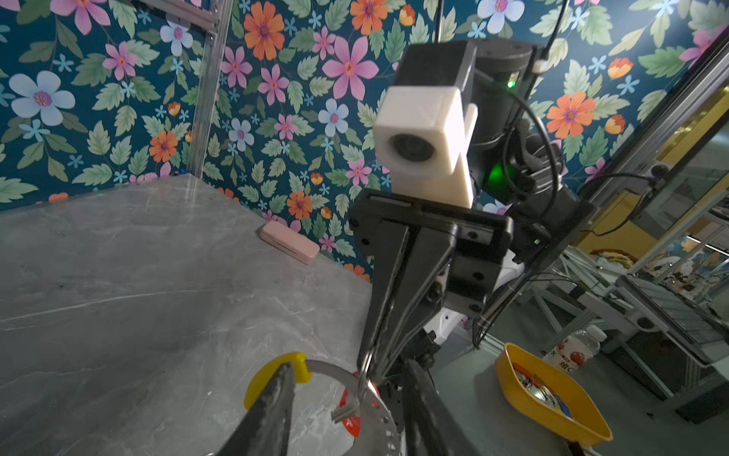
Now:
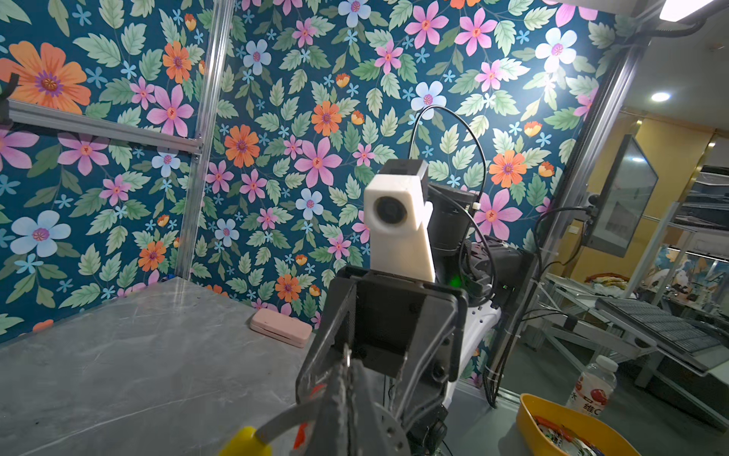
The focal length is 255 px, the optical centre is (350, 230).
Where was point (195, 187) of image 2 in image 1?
[209, 76]
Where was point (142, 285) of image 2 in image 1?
[154, 175]
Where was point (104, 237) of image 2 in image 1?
[112, 116]
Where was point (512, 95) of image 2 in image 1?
[611, 16]
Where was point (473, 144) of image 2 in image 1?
[539, 76]
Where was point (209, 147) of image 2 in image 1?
[225, 26]
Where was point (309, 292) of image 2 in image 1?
[320, 214]
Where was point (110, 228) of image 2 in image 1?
[117, 107]
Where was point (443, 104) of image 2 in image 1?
[519, 14]
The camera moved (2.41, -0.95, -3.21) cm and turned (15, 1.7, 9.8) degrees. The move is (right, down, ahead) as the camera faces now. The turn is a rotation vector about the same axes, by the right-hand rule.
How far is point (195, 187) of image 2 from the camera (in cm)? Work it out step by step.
In image 1: (209, 76)
Lens distortion: small, but non-square pixels can throw off triangulation
Depth by eye ≈ 81.6 cm
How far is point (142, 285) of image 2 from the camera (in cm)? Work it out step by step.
In image 1: (154, 175)
Lens distortion: small
Without the rotation = (154, 175) rotated by (-15, -1.7, -9.8) degrees = (142, 277)
Disparity in y = 277 − 285 = -8 px, too small to triangulate
Depth by eye ≈ 75.4 cm
